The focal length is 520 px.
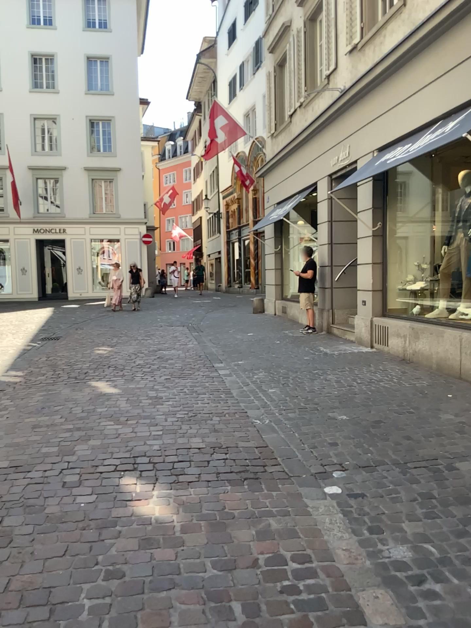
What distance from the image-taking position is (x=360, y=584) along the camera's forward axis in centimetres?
217

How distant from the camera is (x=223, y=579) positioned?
2182mm

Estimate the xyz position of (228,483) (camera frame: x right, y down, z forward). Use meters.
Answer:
(-0.05, 1.04, 3.16)

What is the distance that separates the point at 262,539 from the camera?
8.19 feet

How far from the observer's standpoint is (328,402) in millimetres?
4961

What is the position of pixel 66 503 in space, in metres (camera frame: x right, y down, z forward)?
(-0.94, 1.05, 2.88)

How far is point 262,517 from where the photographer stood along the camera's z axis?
2.72 m

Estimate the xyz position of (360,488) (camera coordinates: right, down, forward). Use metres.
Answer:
(0.74, 1.04, 3.10)

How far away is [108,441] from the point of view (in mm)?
3867

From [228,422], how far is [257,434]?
1.31 ft

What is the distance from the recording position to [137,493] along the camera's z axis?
3004mm

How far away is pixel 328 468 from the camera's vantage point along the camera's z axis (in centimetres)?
341

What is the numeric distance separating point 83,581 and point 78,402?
2866 mm

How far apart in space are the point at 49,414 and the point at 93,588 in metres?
2.62

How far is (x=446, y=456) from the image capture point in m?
3.53

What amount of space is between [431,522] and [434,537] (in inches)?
5.8
